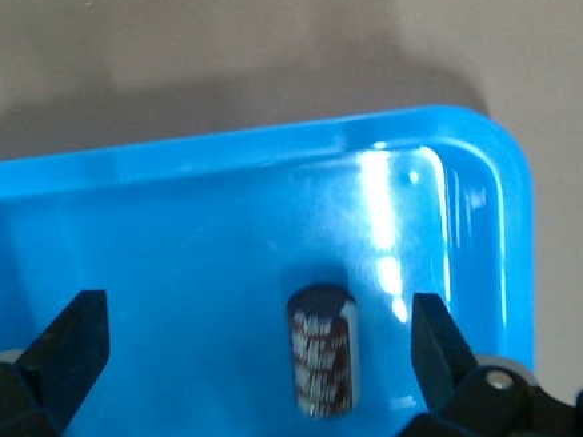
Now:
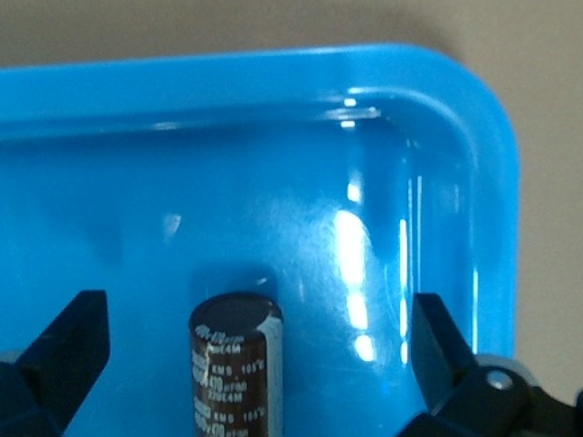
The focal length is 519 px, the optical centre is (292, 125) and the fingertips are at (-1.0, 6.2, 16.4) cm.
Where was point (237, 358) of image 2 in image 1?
[327, 336]
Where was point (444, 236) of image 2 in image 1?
[477, 233]
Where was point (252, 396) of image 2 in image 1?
[339, 362]
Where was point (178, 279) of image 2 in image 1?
[273, 276]
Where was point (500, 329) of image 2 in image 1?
[523, 306]
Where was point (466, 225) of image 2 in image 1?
[492, 228]
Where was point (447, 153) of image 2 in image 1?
[475, 177]
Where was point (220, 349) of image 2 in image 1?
[315, 330]
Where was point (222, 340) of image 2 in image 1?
[315, 323]
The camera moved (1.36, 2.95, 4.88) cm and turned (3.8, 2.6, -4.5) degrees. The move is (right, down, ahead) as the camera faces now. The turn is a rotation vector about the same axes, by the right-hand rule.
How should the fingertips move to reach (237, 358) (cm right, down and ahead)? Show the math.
Match in image 1: (327, 336)
Lens distortion: small
With the camera's turn undone = (327, 336) rotated by (-3.8, -2.6, 4.5) degrees = (286, 378)
Parallax in x = 286 − 237 = 49 px
Pixels from centre = 286 − 292 = -6 px
Depth = (focal length × move right − pixels from centre × move ahead) ÷ parallax = (519 × 1.36 − (-6) × 4.88) ÷ 49 = (705.84 − (-29.28)) ÷ 49 = 735.12 ÷ 49 = 15.0 cm
Right of the camera = (x − centre x) × depth ÷ focal length = (237 − 292) × 15.0 ÷ 519 = -1.6 cm
Down from the camera = (y − centre y) × depth ÷ focal length = (358 − 125) × 15.0 ÷ 519 = 6.7 cm
Offset = (right, down, depth) − fingertips = (-1.6, 6.7, 15.0) − (-1.0, 6.2, 16.4) = (-0.6, 0.5, -1.4) cm
Between the fingers? yes
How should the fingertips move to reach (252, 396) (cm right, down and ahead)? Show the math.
Match in image 1: (339, 362)
Lens distortion: small
With the camera's turn undone = (339, 362) rotated by (-3.8, -2.6, 4.5) degrees = (296, 406)
Parallax in x = 296 − 252 = 44 px
Pixels from centre = 296 − 292 = 4 px
Depth = (focal length × move right − pixels from centre × move ahead) ÷ parallax = (519 × 1.36 − 4 × 4.88) ÷ 44 = (705.84 − 19.52) ÷ 44 = 686.32 ÷ 44 = 15.6 cm
Right of the camera = (x − centre x) × depth ÷ focal length = (252 − 292) × 15.6 ÷ 519 = -1.2 cm
Down from the camera = (y − centre y) × depth ÷ focal length = (396 − 125) × 15.6 ÷ 519 = 8.1 cm
Offset = (right, down, depth) − fingertips = (-1.2, 8.1, 15.6) − (-1.0, 6.2, 16.4) = (-0.2, 1.9, -0.8) cm
Between the fingers? no
